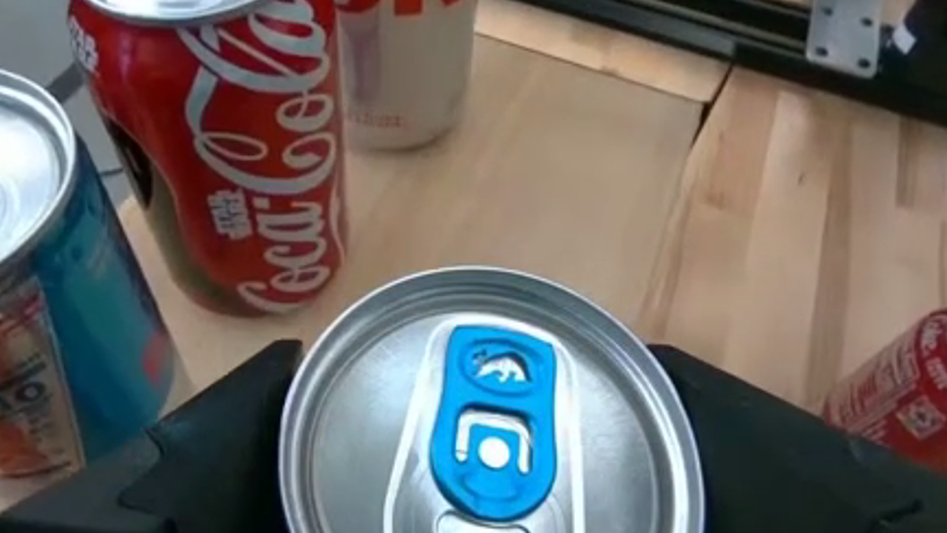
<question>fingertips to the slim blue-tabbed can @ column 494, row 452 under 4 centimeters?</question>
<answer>yes</answer>
